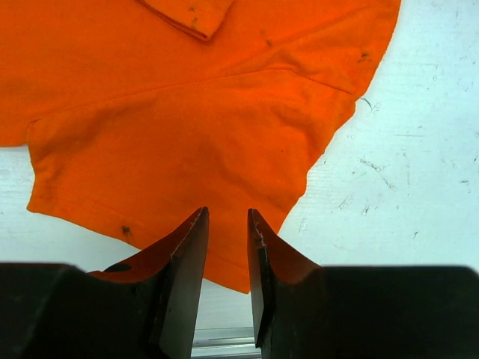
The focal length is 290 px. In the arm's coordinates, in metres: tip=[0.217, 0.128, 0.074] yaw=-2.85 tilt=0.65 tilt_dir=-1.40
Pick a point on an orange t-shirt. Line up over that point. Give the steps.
Orange t-shirt: at (155, 110)
Spot straight below the gripper: (223, 186)
Error right in the picture ≈ -0.044 m
Error up in the picture ≈ 0.053 m
Picture right, in the arm's axes = (cos(yaw), sin(yaw)) = (cos(-2.85), sin(-2.85)) = (-0.958, -0.287)
Picture up, in the arm's axes = (-sin(yaw), cos(yaw)) = (0.287, -0.958)
Move = error right * picture right + error up * picture up = -0.044 * (-0.958, -0.287) + 0.053 * (0.287, -0.958) = (0.057, -0.038) m
Target = tip + move = (0.217, 0.128) + (0.057, -0.038) = (0.274, 0.090) m
Length of the move = sqrt(0.057^2 + (-0.038)^2) = 0.069 m
Already lined up (within 0.02 m)? 0.069 >= 0.02, so no
